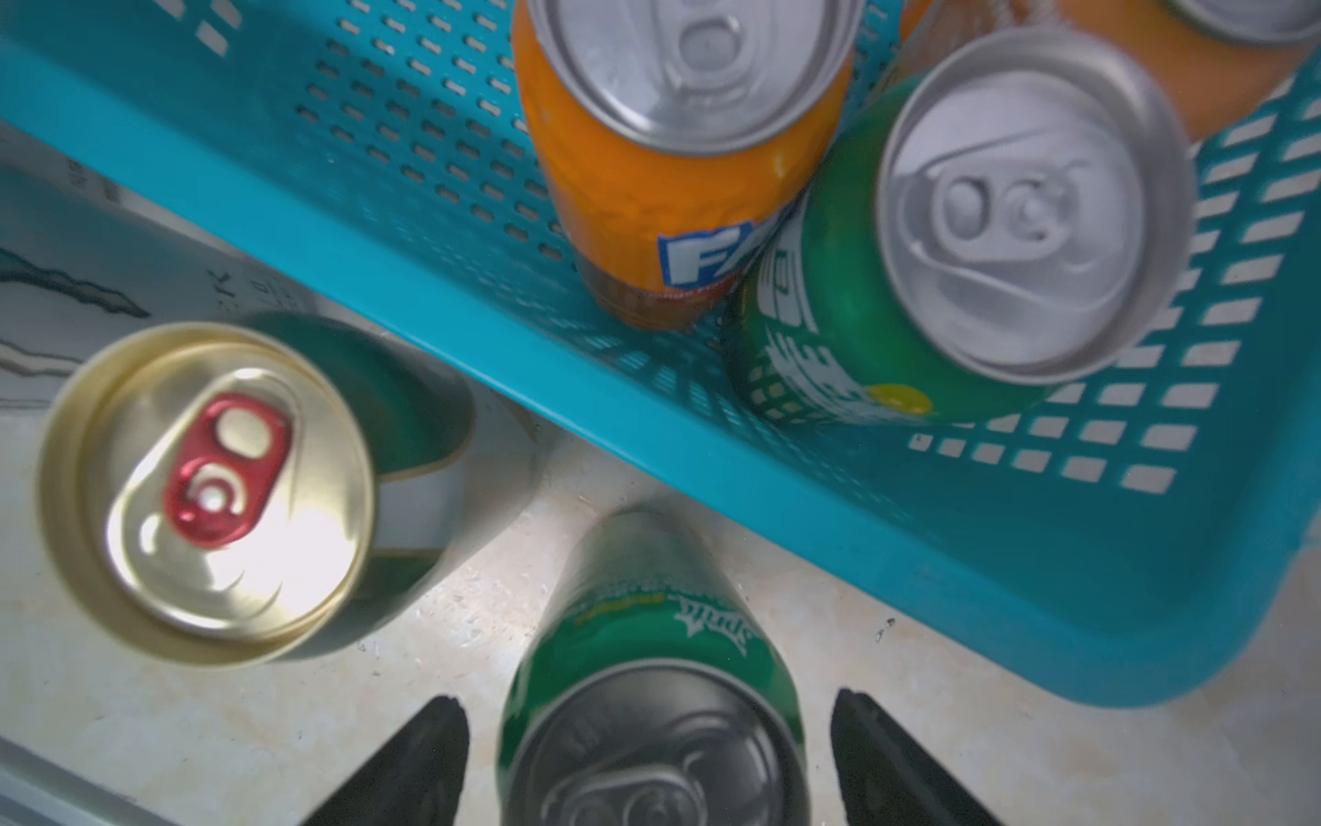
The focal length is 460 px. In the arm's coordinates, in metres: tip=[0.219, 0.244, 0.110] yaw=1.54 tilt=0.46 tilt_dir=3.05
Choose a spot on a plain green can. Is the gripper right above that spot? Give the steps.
Plain green can: pixel (659, 716)
Where the gripper would land: (654, 701)
Offset right in the image ≈ 0.000 m
Offset up in the image ≈ 0.004 m
Image right, in the arm's axes = (cos(yaw), sin(yaw)) = (cos(1.54), sin(1.54)) = (0.031, 1.000)
Image up, in the arm's axes = (-sin(yaw), cos(yaw)) = (-1.000, 0.031)
Move = offset right * image right + offset up * image up = 0.000 * (0.031, 1.000) + 0.004 * (-1.000, 0.031) = (-0.004, 0.000) m
New position = tip + move = (0.219, 0.244) + (-0.004, 0.000) = (0.215, 0.244) m
Distance to move = sqrt((-0.004)^2 + 0.000^2) = 0.004 m
Lined up (within 0.02 m)? 0.004 < 0.02, so yes
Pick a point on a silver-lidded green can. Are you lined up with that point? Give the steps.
Silver-lidded green can: pixel (894, 286)
Where the gripper would land: (654, 701)
Offset right in the image ≈ 0.038 m
Offset up in the image ≈ 0.074 m
Image right, in the arm's axes = (cos(yaw), sin(yaw)) = (cos(1.54), sin(1.54)) = (0.031, 1.000)
Image up, in the arm's axes = (-sin(yaw), cos(yaw)) = (-1.000, 0.031)
Move = offset right * image right + offset up * image up = 0.038 * (0.031, 1.000) + 0.074 * (-1.000, 0.031) = (-0.073, 0.040) m
New position = tip + move = (0.219, 0.244) + (-0.073, 0.040) = (0.146, 0.284) m
Distance to move = sqrt((-0.073)^2 + 0.040^2) = 0.083 m
Lined up (within 0.02 m)? 0.083 >= 0.02, so no
